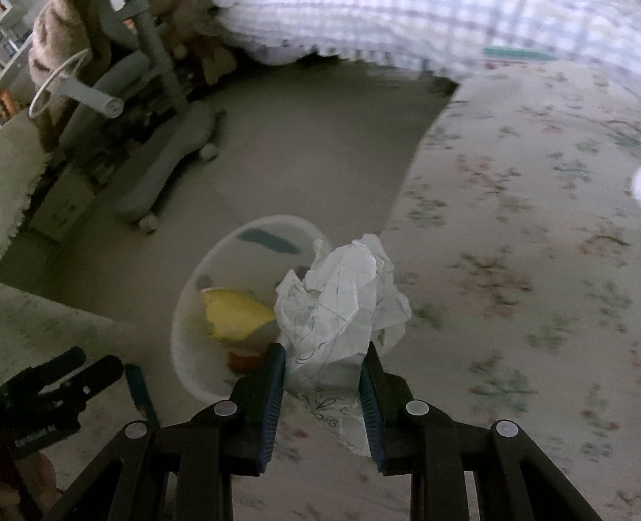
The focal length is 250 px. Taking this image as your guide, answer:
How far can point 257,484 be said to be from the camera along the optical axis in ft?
0.539

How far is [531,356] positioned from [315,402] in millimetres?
167

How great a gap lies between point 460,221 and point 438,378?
0.452 ft

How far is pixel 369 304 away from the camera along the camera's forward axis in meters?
0.100

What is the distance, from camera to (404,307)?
0.404 ft

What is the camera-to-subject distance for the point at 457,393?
156 mm

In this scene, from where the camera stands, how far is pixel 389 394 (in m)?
0.077

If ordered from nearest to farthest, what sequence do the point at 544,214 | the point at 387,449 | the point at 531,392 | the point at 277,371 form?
the point at 387,449 → the point at 277,371 → the point at 531,392 → the point at 544,214

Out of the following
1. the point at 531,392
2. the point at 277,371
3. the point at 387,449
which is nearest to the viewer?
the point at 387,449

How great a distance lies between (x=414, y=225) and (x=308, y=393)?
185 mm

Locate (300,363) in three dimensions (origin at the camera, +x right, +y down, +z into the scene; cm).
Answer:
(-0.8, 4.0, 9.8)

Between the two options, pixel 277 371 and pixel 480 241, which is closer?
pixel 277 371

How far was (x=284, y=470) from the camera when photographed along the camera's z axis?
6.53 inches

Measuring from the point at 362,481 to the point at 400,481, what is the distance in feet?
0.092

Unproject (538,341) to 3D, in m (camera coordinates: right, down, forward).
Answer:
(0.167, 0.061, 0.148)

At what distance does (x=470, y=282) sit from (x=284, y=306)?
0.155 metres

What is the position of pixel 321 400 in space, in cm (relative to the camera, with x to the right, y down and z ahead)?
(0.1, 5.9, 10.1)

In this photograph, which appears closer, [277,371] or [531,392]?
[277,371]

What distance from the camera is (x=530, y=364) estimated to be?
0.471 feet

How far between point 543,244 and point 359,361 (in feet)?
0.684

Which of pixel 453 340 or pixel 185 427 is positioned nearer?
pixel 185 427

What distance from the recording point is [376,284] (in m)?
0.109

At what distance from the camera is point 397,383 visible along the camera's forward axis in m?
0.083
